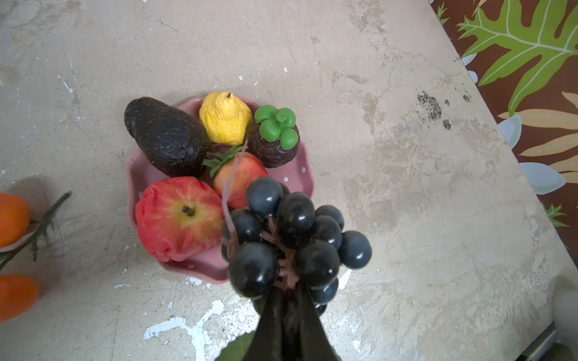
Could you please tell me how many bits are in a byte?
Eight bits

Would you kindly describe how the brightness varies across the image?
The scene is softly lit, with the corners looking darker than the middle.

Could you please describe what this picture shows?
A bunch of dark grapes is seen close to the camera above a pink dish of assorted fruit on a worn, pale surface, with orange fruits at the left and a leaf-patterned area at the upper right.

Which is the more faraway one, the red apple at (178, 219) or the spot at pixel (413, 125)? Answer in a sentence.
The spot at pixel (413, 125) is farther.

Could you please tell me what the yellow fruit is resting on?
The yellow fruit is on a pink plate, between a dark avocado-like fruit and a dark fruit with a green top.

